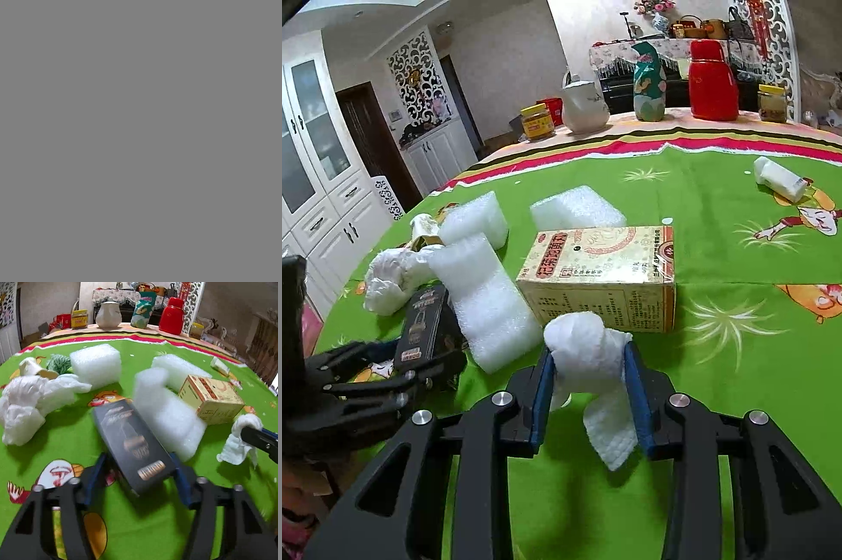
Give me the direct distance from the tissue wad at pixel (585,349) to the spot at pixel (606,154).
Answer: approx 423 millimeters
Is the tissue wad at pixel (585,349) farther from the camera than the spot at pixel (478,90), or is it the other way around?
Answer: It's the spot at pixel (478,90).
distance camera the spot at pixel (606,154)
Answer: It's 440 millimeters away.
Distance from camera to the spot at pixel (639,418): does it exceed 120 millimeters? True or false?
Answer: false
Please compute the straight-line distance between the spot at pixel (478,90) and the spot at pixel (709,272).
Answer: About 4405 millimeters, straight-line.
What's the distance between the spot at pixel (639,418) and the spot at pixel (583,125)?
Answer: Around 686 millimeters, point to point.
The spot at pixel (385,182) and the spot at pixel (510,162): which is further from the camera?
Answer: I'd go with the spot at pixel (385,182).
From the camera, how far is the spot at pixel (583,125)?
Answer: It's 598 millimeters away.
